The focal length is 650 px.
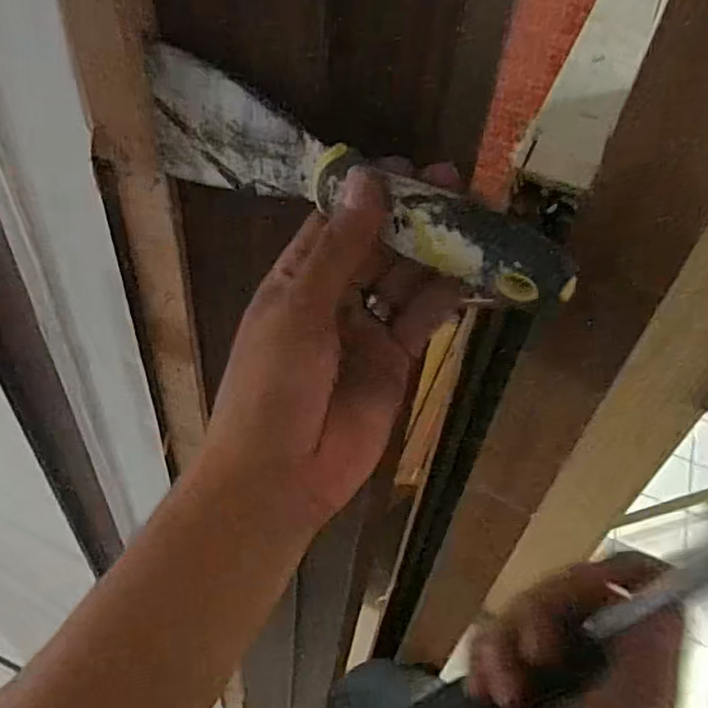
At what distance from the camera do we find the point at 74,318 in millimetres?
481

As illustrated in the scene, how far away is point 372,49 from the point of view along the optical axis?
9.59 inches

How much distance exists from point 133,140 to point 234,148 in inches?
1.87

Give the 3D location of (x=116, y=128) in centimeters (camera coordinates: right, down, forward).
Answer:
(-10.2, -9.6, 27.9)

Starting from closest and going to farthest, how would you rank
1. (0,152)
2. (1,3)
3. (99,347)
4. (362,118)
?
(362,118), (1,3), (0,152), (99,347)

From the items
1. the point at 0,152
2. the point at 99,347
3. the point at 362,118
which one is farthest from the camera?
the point at 99,347

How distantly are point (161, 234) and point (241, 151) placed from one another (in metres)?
0.080

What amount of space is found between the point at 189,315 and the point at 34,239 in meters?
0.141

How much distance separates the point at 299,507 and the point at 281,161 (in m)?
0.140

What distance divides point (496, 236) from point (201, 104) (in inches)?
5.24

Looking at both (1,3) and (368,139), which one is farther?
(1,3)

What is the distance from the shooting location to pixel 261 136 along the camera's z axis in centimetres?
26.4

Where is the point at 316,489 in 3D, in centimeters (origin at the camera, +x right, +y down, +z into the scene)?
(-1.4, 5.3, 25.3)

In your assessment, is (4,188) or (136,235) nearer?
(136,235)

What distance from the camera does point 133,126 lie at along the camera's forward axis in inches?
11.00

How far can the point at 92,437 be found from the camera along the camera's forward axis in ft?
1.933

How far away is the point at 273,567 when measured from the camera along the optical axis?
25.7cm

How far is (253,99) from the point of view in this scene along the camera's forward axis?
0.256 m

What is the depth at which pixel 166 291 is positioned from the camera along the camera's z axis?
14.17 inches

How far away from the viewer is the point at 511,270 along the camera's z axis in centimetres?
23.3

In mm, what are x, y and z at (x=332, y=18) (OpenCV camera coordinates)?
(-8, -124, 240)

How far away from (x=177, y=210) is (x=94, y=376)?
0.835ft
